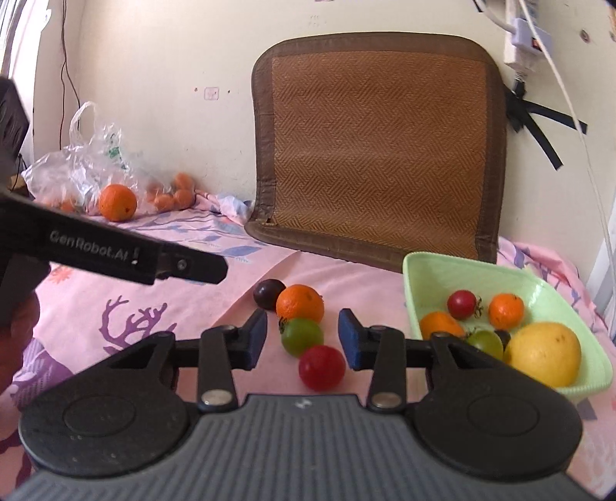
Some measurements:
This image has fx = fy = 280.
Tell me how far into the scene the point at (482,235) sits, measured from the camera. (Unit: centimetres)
36.1 cm

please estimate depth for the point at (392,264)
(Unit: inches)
13.6 in

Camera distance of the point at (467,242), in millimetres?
369 mm

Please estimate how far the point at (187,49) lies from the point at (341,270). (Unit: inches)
19.7 in

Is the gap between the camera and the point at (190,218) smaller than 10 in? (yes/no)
no

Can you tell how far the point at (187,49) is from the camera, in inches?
17.0 in

